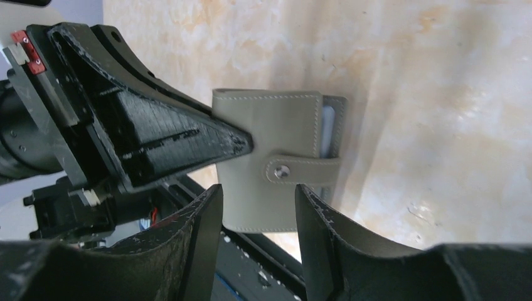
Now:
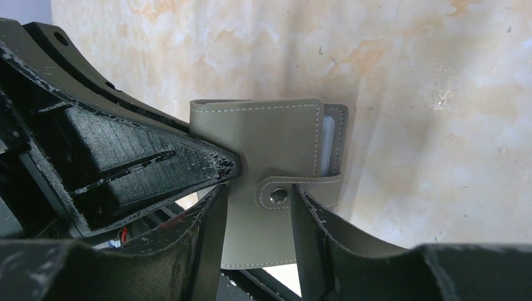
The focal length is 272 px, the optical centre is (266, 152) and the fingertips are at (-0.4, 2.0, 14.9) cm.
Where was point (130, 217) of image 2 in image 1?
[162, 180]
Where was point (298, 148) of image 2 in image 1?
[302, 133]
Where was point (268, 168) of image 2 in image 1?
[274, 148]
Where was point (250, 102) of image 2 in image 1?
[260, 92]
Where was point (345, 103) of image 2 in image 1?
[344, 96]
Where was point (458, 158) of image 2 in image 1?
[425, 142]
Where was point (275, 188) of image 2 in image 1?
[280, 165]
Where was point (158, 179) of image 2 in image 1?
[185, 152]
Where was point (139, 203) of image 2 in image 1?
[169, 170]
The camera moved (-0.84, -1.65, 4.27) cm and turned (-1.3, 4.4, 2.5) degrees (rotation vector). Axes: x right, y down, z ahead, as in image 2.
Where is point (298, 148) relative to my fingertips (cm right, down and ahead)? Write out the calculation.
Match in image 1: (302, 133)
Lens distortion: small
With the camera's turn undone = (302, 133) rotated by (1.3, -4.4, -2.5) degrees = (280, 126)
Disparity in y = 126 - 148 = -22 px
Pixels from centre = 126 - 152 = -26 px
Depth = (focal length * move down - pixels from centre * move ahead) / disparity = (272 * (-1.65) - (-26) * 4.27) / (-22) = (-448.8 - (-111.02)) / (-22) = -337.78 / (-22) = 15.4 cm
Right of the camera = (x - centre x) * depth / focal length = (298 - 266) * 15.4 / 272 = 1.8 cm
Down from the camera = (y - centre y) * depth / focal length = (148 - 152) * 15.4 / 272 = -0.2 cm
Offset = (right, down, depth) - fingertips = (1.8, -0.2, 15.4) - (-0.4, 2.0, 14.9) = (2.2, -2.2, 0.5) cm
Between the fingers? no
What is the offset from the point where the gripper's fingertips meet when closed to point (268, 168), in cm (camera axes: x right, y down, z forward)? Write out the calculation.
Match in image 1: (274, 148)
Lens distortion: small
With the camera's turn undone = (274, 148) rotated by (1.3, -4.4, -2.5) degrees = (253, 142)
Disparity in y = 142 - 168 = -26 px
Pixels from centre = 142 - 152 = -10 px
Depth = (focal length * move down - pixels from centre * move ahead) / disparity = (272 * (-1.65) - (-10) * 4.27) / (-26) = (-448.8 - (-42.7)) / (-26) = -406.1 / (-26) = 15.6 cm
Right of the camera = (x - centre x) * depth / focal length = (268 - 266) * 15.6 / 272 = 0.1 cm
Down from the camera = (y - centre y) * depth / focal length = (168 - 152) * 15.6 / 272 = 0.9 cm
Offset = (right, down, depth) - fingertips = (0.1, 0.9, 15.6) - (-0.4, 2.0, 14.9) = (0.5, -1.1, 0.7) cm
Between the fingers? maybe
